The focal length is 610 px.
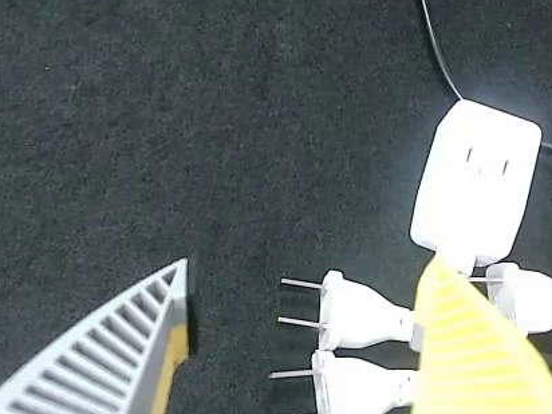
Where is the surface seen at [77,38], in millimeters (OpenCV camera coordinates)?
(-73, -62, 216)

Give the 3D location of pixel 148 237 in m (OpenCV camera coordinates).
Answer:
(-0.042, 0.010, 0.198)

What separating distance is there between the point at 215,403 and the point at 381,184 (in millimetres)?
90

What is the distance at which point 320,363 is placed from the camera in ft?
0.597

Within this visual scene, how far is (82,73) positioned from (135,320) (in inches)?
5.42

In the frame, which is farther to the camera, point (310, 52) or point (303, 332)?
point (310, 52)

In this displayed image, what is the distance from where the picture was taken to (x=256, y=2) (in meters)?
0.229

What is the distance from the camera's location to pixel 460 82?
0.749 ft

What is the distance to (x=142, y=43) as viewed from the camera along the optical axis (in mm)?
219

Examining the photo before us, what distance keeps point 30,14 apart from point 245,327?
13.9cm

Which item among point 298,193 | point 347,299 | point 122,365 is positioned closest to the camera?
point 122,365

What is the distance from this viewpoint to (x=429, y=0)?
0.237 m

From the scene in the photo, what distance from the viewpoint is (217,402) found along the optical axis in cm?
18.6

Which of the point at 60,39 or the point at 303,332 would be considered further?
the point at 60,39

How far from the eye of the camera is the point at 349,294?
189 mm

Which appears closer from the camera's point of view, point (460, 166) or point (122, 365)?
point (122, 365)

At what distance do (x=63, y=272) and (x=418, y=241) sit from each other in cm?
11.4

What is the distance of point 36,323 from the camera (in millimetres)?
186

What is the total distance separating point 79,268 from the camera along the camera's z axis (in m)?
0.193

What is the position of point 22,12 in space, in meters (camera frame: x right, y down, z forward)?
(-0.094, -0.072, 0.217)

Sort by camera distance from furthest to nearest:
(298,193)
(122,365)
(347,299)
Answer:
1. (298,193)
2. (347,299)
3. (122,365)

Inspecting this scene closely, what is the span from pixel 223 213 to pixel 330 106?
0.183 feet

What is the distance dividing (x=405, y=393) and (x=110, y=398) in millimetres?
122
